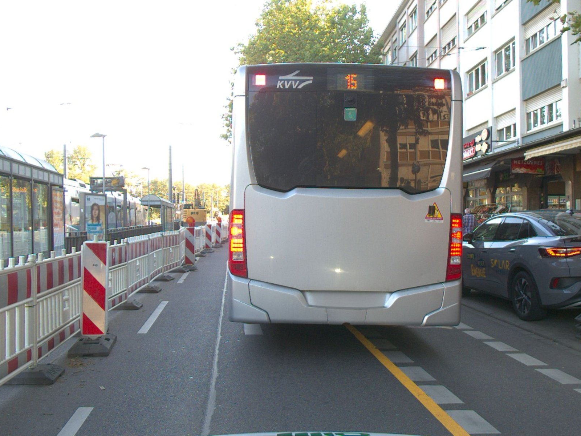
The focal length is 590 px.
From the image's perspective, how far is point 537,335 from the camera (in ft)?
26.0

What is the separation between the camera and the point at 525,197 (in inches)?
897

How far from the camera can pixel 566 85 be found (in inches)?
755

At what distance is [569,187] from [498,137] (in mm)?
7140

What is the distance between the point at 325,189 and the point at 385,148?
0.74 metres

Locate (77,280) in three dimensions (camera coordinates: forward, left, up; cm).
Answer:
(690, 250, -70)

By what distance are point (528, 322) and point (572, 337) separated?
1.04 meters

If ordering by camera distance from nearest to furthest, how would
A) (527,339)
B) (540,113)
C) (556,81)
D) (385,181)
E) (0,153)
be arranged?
(385,181) → (527,339) → (0,153) → (556,81) → (540,113)

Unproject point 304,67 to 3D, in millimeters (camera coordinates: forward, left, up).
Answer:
(6113, -146, 1503)

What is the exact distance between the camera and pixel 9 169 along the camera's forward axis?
40.1ft

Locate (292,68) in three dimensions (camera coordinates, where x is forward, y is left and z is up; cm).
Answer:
(609, -2, 148)

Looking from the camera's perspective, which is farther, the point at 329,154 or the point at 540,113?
the point at 540,113

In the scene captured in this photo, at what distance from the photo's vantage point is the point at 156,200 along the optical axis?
4580 cm

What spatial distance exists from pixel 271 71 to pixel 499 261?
5.59 meters

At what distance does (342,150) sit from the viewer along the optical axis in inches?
239

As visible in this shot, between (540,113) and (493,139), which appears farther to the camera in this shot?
(493,139)

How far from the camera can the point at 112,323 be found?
8.35 meters

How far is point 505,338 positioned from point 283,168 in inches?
153

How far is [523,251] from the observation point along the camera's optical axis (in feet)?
29.3

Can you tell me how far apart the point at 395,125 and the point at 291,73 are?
121 centimetres

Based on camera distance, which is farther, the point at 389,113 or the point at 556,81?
the point at 556,81

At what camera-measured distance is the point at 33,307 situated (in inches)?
210

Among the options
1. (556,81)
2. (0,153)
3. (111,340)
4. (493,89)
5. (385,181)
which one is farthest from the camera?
(493,89)
